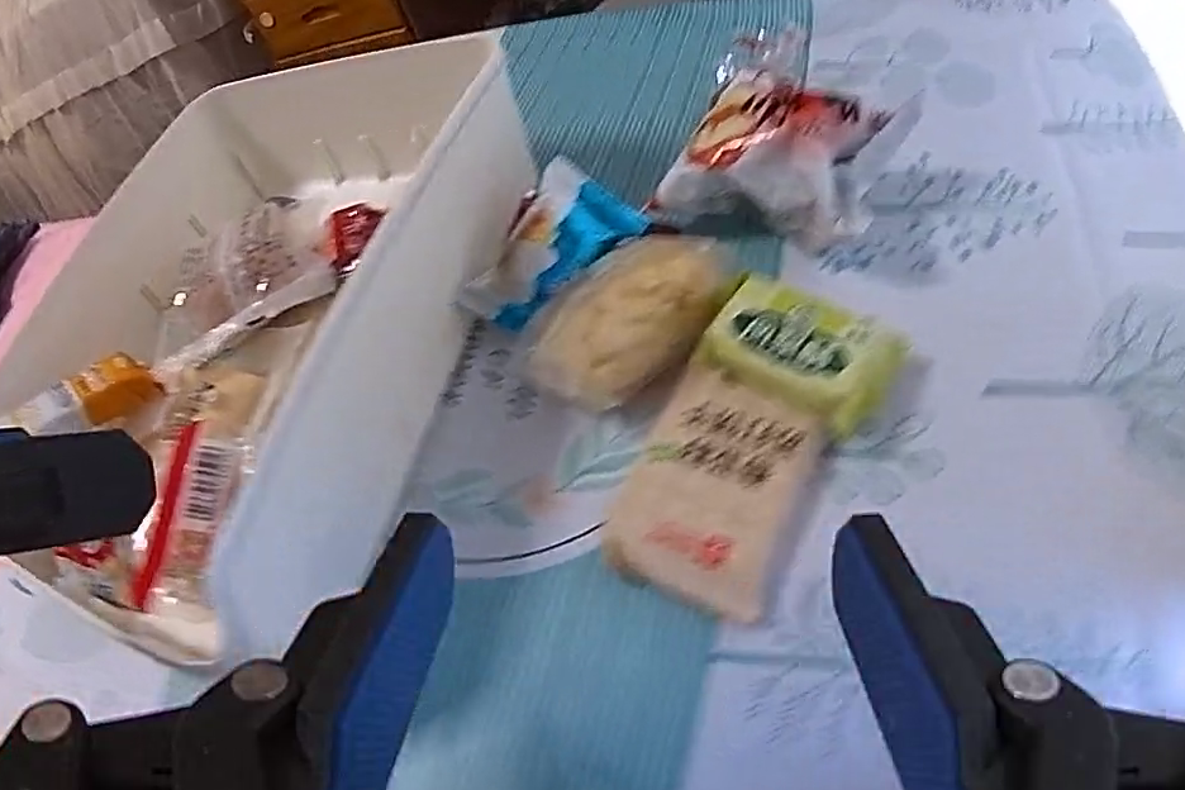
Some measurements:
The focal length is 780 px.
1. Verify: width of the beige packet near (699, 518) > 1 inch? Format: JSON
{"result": true}
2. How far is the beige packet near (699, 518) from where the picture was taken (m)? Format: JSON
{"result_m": 0.257}
